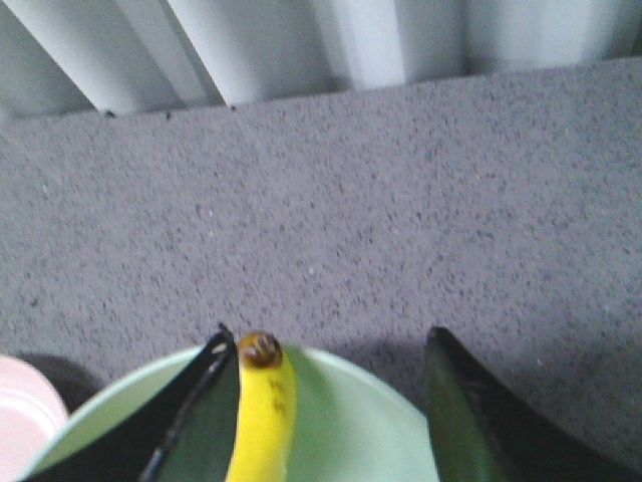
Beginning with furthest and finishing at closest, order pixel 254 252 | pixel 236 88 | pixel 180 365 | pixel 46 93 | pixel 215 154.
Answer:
pixel 46 93 → pixel 236 88 → pixel 215 154 → pixel 254 252 → pixel 180 365

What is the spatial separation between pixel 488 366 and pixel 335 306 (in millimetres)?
91

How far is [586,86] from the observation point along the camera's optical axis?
13.57 inches

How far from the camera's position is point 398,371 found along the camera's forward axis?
0.27 m

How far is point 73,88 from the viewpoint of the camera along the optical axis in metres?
0.48

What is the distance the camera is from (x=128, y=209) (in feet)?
1.27

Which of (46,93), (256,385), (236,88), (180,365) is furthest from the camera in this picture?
(46,93)

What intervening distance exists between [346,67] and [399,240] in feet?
0.58

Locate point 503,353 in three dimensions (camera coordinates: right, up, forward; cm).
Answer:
(9.4, -6.5, 26.1)

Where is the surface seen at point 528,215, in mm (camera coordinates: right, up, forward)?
(124, 9, 301)

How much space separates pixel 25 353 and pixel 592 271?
1.174 ft

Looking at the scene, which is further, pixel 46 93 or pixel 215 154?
pixel 46 93

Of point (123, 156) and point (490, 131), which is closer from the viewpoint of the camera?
point (490, 131)

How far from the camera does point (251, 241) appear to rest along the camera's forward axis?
34.0 cm

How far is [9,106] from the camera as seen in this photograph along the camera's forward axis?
506mm

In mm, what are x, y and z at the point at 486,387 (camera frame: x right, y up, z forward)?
(28, -27, 86)

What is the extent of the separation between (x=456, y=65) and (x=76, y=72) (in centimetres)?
33.3

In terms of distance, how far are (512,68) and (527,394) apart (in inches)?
10.28

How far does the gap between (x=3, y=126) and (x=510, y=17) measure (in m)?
0.48

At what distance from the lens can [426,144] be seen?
352mm

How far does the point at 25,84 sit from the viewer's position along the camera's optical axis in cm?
48.3

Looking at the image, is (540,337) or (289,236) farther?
(289,236)

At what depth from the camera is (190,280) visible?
0.33m
